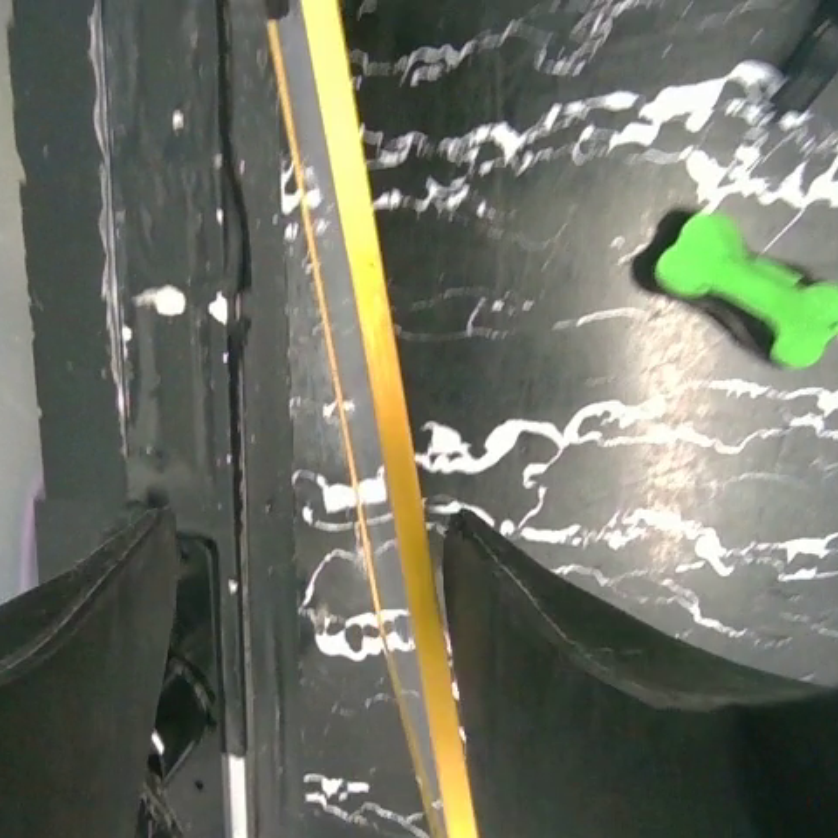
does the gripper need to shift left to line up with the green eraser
no
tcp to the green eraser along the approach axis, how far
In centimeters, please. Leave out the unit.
16.1
